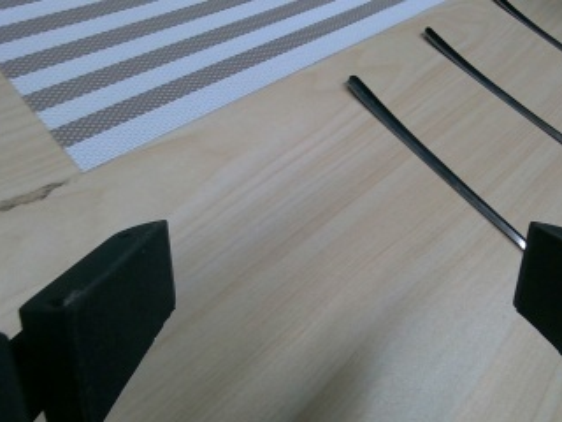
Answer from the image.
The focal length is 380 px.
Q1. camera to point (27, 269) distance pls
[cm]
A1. 13.4 cm

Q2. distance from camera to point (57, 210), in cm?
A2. 14.7 cm

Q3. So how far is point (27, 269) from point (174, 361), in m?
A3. 0.059 m

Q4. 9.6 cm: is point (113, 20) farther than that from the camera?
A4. yes

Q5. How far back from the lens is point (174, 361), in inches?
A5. 5.0 in

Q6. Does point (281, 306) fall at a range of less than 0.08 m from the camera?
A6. no

